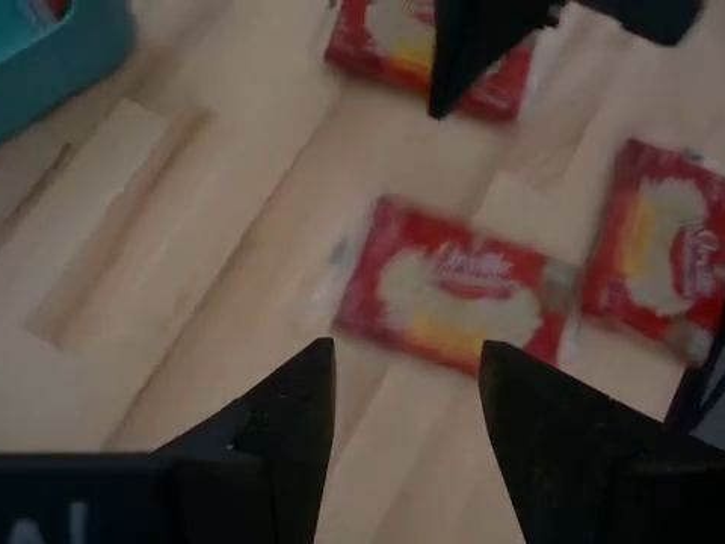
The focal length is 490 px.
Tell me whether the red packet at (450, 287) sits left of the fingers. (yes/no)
no

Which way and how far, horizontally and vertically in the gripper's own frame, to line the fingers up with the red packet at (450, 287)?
You'd move 5.0 centimeters right and 7.9 centimeters down.

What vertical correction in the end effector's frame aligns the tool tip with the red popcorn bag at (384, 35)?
Go 10.3 centimeters up.

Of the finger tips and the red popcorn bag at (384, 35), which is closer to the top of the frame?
The red popcorn bag at (384, 35) is nearer the top of the frame than the finger tips.

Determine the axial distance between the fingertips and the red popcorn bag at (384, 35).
Approximately 32.9 centimeters.

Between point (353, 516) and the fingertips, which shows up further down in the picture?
Point (353, 516) is further down in the picture.

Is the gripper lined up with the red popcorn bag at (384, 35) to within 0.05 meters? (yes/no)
no

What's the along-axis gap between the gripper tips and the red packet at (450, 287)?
24.9 centimeters in the pointing direction.

